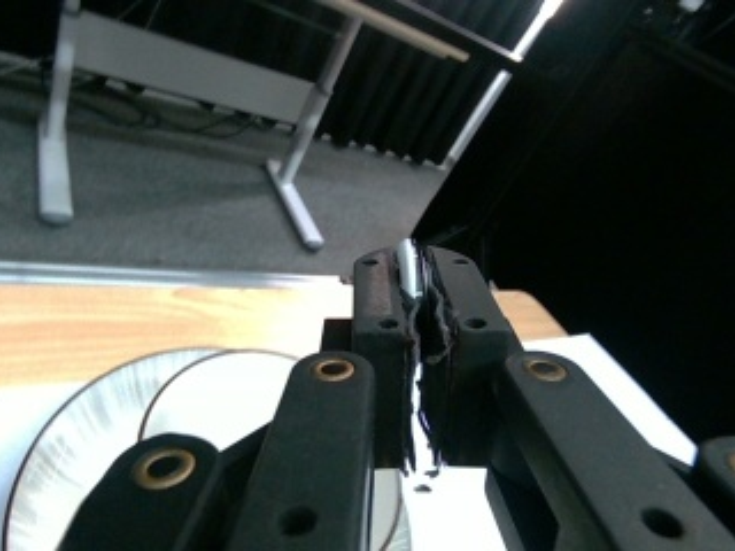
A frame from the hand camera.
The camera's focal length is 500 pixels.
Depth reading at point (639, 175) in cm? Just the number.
128

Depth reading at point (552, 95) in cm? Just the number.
136

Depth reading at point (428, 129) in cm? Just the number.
265

